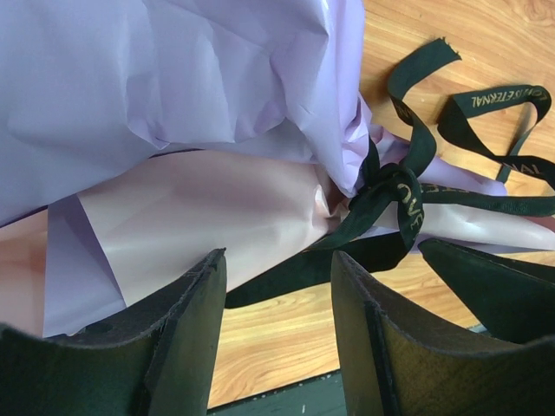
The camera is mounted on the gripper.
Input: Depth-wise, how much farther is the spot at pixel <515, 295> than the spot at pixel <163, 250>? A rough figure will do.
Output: approximately 6 centimeters
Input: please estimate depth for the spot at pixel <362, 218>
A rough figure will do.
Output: approximately 19 centimeters
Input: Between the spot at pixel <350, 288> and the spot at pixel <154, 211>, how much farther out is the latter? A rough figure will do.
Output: approximately 2 centimeters
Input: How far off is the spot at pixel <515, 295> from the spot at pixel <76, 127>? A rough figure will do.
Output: approximately 21 centimeters
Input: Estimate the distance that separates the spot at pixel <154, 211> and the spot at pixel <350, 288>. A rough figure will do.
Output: approximately 7 centimeters
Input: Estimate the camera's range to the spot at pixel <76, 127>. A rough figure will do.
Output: approximately 10 centimeters
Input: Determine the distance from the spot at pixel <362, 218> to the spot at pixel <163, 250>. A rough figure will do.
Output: approximately 10 centimeters
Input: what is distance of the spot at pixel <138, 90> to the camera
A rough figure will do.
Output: approximately 10 centimeters
